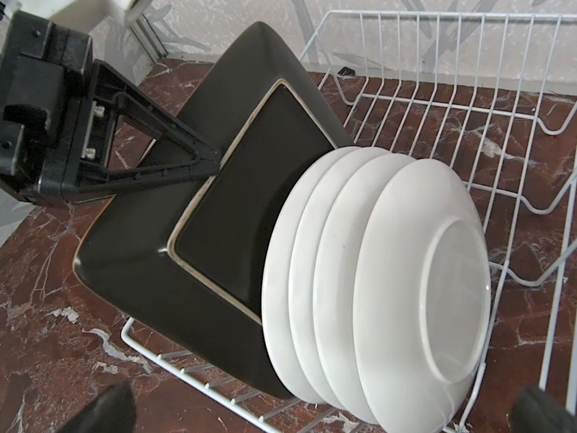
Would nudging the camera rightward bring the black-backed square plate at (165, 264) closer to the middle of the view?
No.
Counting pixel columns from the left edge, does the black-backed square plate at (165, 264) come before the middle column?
Yes.
